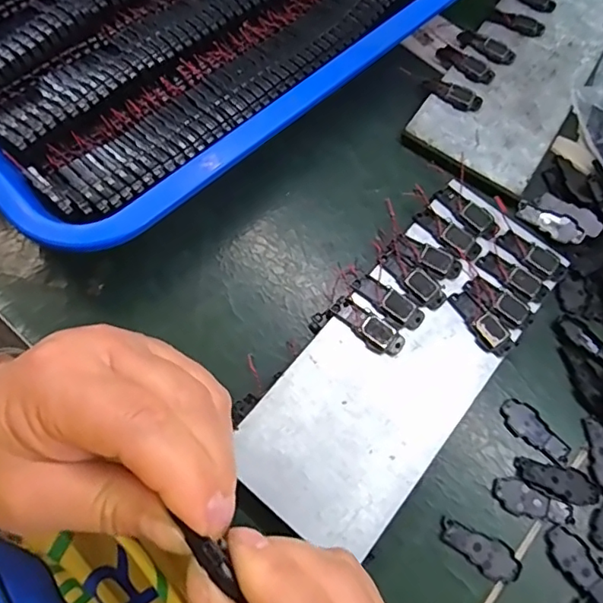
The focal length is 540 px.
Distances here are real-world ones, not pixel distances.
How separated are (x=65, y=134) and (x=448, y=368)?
0.775 feet

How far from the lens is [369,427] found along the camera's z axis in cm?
25.8

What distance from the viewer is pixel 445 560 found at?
0.838 feet

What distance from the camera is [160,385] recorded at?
0.173m

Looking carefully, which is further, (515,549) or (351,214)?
(351,214)

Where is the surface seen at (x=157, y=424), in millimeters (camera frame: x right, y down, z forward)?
(-43, 36, 162)

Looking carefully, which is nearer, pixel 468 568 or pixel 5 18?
pixel 468 568

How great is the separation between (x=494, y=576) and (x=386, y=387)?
0.098 metres

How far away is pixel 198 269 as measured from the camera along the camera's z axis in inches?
11.63

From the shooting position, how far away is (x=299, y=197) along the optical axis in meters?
0.314

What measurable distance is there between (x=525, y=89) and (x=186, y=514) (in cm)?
32.7

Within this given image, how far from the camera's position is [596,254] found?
307 millimetres

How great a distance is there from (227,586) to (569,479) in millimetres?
187

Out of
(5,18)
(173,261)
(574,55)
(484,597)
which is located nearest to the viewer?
(484,597)

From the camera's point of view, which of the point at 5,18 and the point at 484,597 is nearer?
the point at 484,597

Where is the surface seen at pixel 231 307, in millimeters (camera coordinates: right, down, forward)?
(-37, 3, 290)

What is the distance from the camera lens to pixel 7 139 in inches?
10.98

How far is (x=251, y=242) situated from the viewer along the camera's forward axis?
11.81 inches

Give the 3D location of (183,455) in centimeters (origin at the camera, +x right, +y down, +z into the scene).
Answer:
(-3.4, 4.5, 16.1)

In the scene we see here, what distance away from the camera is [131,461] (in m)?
0.158

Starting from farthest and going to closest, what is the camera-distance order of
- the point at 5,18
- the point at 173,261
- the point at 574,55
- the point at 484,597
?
the point at 574,55 > the point at 5,18 > the point at 173,261 > the point at 484,597

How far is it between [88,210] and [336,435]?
0.532 ft

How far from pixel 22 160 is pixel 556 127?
0.314m
